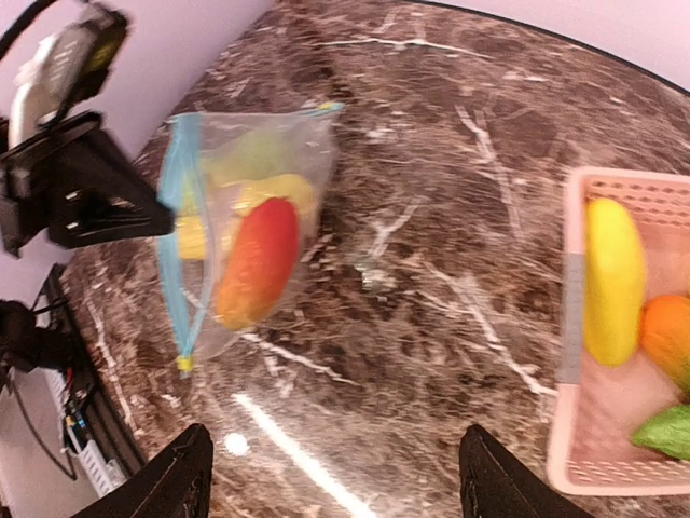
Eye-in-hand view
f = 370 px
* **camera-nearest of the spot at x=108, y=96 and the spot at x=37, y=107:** spot at x=37, y=107
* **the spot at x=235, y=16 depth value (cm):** 60
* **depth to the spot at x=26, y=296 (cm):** 56
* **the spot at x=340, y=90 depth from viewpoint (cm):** 43
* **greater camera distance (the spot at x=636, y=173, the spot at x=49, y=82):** spot at x=636, y=173
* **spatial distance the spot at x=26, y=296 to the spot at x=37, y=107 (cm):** 63
